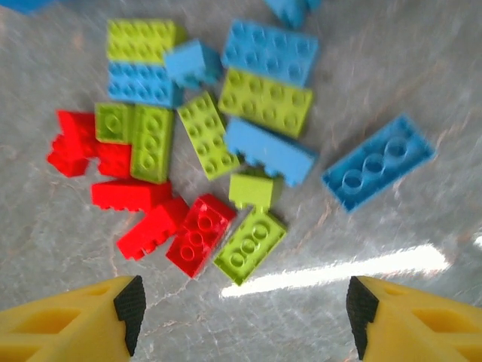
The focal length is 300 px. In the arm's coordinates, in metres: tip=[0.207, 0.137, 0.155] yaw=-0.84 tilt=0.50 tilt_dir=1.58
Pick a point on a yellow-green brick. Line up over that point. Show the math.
Yellow-green brick: pixel (199, 116)
Spot straight below the gripper: (315, 202)
Gap right in the image: about -0.091 m
Gap up in the image: about 0.066 m
Image right, in the arm's axes = (cos(yaw), sin(yaw)) = (cos(-0.84), sin(-0.84)) = (0.667, -0.745)
Image up, in the arm's axes = (-sin(yaw), cos(yaw)) = (0.745, 0.667)
Move = gap right * image right + gap up * image up = -0.091 * (0.667, -0.745) + 0.066 * (0.745, 0.667) = (-0.012, 0.112) m
Goal = tip + move = (0.207, 0.137) + (-0.012, 0.112) = (0.195, 0.249) m
Length of the move = sqrt((-0.012)^2 + 0.112^2) = 0.113 m
Already lined up (within 0.02 m)? 0.113 >= 0.02, so no
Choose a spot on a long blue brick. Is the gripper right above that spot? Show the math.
Long blue brick: pixel (397, 148)
Spot straight below the gripper: (315, 202)
Gap right in the image: about 0.052 m
Gap up in the image: about 0.041 m
Image right, in the arm's axes = (cos(yaw), sin(yaw)) = (cos(-0.84), sin(-0.84)) = (0.667, -0.745)
Image up, in the arm's axes = (-sin(yaw), cos(yaw)) = (0.745, 0.667)
Move = gap right * image right + gap up * image up = 0.052 * (0.667, -0.745) + 0.041 * (0.745, 0.667) = (0.065, -0.011) m
Goal = tip + move = (0.207, 0.137) + (0.065, -0.011) = (0.272, 0.126) m
Length of the move = sqrt(0.065^2 + (-0.011)^2) = 0.066 m
Lined up (within 0.02 m)? 0.066 >= 0.02, so no
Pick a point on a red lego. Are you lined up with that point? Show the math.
Red lego: pixel (209, 216)
Spot straight below the gripper: (315, 202)
Gap right in the image: about -0.077 m
Gap up in the image: about -0.013 m
Image right, in the arm's axes = (cos(yaw), sin(yaw)) = (cos(-0.84), sin(-0.84)) = (0.667, -0.745)
Image up, in the arm's axes = (-sin(yaw), cos(yaw)) = (0.745, 0.667)
Move = gap right * image right + gap up * image up = -0.077 * (0.667, -0.745) + (-0.013) * (0.745, 0.667) = (-0.061, 0.049) m
Goal = tip + move = (0.207, 0.137) + (-0.061, 0.049) = (0.146, 0.186) m
Length of the move = sqrt((-0.061)^2 + 0.049^2) = 0.078 m
Lined up (within 0.02 m)? 0.078 >= 0.02, so no
